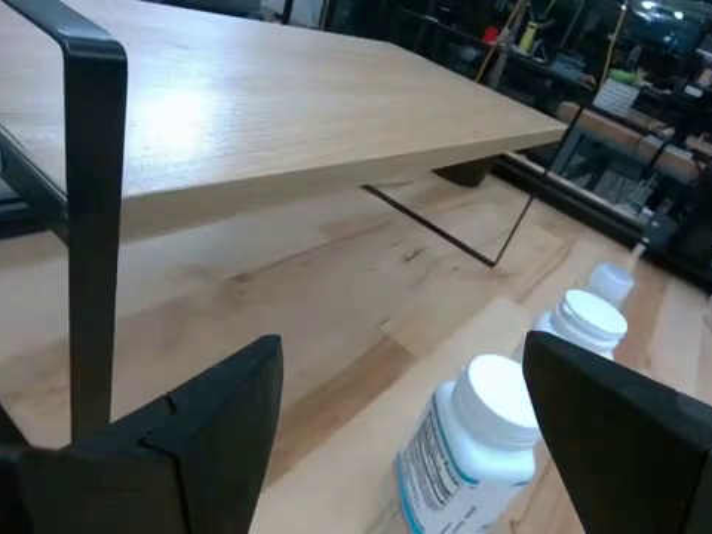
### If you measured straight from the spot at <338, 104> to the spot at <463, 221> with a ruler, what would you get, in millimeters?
about 352 mm

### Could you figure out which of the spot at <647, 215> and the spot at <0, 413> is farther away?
the spot at <647, 215>

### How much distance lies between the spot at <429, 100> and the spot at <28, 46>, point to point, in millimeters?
about 215 mm

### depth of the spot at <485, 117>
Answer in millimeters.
about 316 mm

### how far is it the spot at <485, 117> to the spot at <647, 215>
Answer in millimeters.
about 557 mm

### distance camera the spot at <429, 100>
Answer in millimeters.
about 307 mm

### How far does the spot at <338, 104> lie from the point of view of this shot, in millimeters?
about 227 mm

